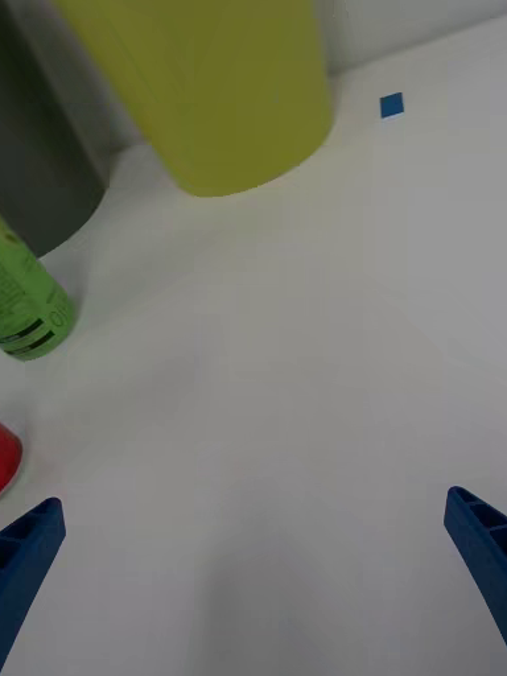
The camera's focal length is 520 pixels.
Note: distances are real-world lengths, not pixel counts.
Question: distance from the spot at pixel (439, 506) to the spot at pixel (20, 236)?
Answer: They're about 426 millimetres apart.

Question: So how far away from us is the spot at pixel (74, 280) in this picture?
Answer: It's roughly 430 millimetres from the lens.

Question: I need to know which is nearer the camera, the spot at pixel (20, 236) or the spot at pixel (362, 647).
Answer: The spot at pixel (362, 647) sits closer.

